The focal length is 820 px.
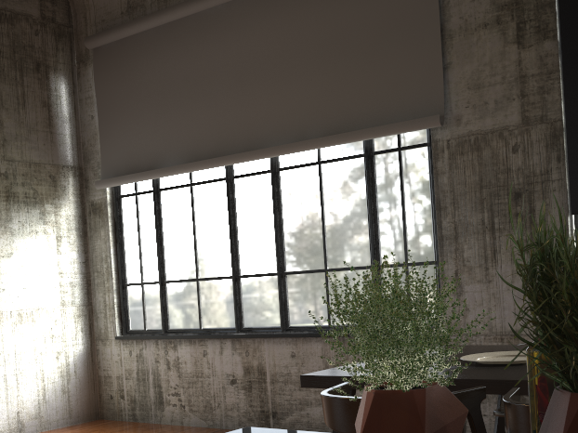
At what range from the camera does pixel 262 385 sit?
325 inches

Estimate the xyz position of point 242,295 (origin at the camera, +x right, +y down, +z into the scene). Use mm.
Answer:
(-490, 830, 8571)

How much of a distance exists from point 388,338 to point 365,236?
265 inches

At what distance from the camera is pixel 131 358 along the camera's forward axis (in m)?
9.46

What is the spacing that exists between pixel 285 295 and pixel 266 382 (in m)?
0.90

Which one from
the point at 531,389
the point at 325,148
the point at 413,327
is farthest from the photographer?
the point at 325,148

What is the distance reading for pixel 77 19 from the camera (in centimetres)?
1012

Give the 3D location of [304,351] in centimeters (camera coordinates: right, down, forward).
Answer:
(15, 131, 793)

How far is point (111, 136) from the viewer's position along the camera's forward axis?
31.7ft

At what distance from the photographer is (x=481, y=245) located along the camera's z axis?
6.83 metres

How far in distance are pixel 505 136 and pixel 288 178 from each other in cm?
232

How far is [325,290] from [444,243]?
1.40 meters

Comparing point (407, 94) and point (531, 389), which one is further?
point (407, 94)

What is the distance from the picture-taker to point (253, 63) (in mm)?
8358

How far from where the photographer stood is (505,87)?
6753 mm

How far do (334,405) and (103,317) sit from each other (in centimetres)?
660

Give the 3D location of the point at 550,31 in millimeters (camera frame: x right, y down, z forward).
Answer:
(2035, -1434, 6538)

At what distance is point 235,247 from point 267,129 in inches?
50.8

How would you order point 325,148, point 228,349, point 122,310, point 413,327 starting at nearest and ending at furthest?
point 413,327, point 325,148, point 228,349, point 122,310

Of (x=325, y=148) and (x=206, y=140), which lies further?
(x=206, y=140)

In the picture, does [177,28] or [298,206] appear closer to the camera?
[298,206]

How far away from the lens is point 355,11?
7.61 m

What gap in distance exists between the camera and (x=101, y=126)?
978 cm
